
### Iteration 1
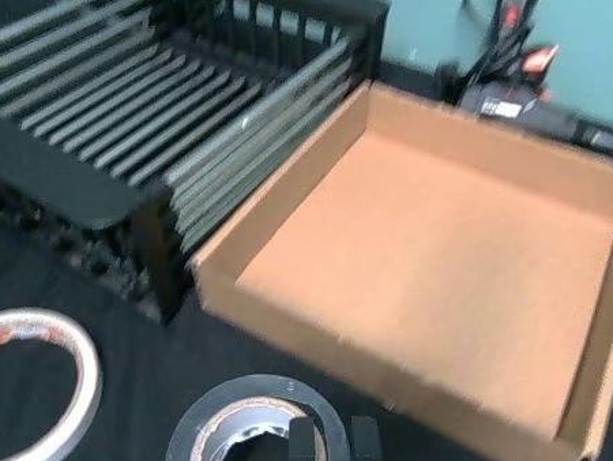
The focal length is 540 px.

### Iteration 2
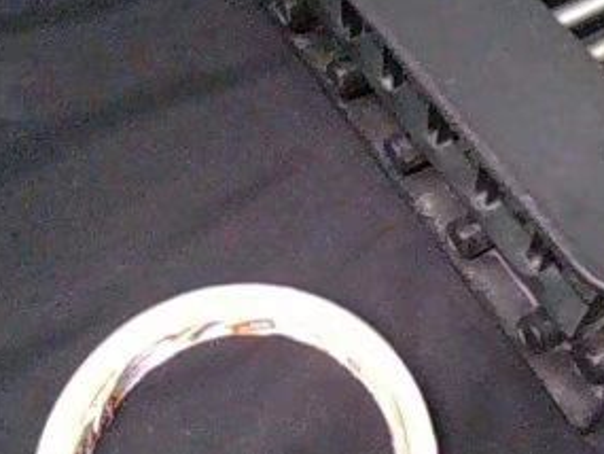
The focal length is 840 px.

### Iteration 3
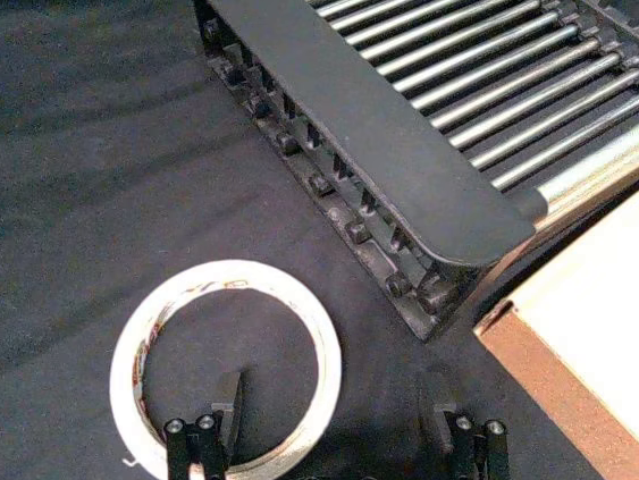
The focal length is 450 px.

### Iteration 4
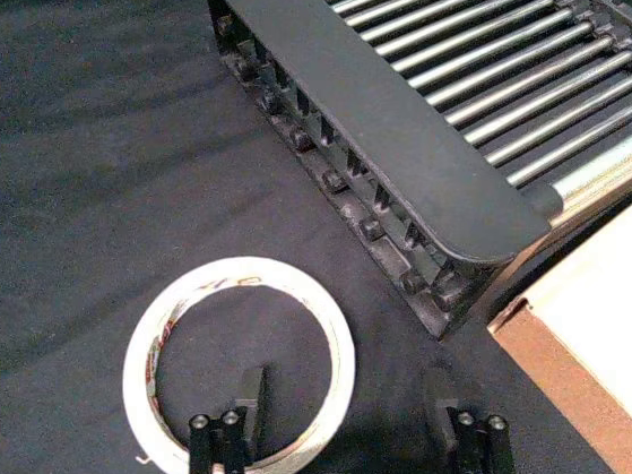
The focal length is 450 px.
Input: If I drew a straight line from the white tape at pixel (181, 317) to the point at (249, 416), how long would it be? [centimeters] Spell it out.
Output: Six centimetres
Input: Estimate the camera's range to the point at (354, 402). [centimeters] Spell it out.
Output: Eighteen centimetres
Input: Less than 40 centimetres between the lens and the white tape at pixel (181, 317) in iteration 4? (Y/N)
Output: Y
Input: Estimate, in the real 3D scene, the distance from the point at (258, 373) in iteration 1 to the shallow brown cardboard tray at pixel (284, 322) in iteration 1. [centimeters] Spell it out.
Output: Three centimetres
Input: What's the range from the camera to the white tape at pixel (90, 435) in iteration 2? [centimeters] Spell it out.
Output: Twenty-one centimetres
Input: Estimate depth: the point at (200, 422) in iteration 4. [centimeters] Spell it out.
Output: Fifteen centimetres
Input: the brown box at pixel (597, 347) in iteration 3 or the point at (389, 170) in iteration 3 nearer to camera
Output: The point at (389, 170) in iteration 3
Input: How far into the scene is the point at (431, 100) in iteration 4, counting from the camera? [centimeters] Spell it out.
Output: Twenty-five centimetres
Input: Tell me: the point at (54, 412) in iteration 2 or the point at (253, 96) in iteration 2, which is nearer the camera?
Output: The point at (54, 412) in iteration 2
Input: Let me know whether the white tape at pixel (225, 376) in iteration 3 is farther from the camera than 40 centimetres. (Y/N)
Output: N
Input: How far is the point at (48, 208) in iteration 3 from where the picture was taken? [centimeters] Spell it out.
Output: Twenty-three centimetres
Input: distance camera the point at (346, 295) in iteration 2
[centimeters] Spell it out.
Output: Twenty-three centimetres
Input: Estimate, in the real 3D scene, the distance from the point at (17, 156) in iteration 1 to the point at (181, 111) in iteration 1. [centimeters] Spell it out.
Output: Seventeen centimetres
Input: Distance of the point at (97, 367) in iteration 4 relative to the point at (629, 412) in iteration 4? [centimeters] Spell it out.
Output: Twenty centimetres
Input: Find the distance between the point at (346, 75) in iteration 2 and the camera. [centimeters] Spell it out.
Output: Twenty-five centimetres
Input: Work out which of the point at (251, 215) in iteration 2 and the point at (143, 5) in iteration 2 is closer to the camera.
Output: The point at (251, 215) in iteration 2
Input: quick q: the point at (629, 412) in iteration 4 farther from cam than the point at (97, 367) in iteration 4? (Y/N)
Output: N
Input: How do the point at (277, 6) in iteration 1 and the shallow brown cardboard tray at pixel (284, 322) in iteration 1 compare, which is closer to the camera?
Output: The shallow brown cardboard tray at pixel (284, 322) in iteration 1
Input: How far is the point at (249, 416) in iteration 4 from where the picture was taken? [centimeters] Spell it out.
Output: Sixteen centimetres
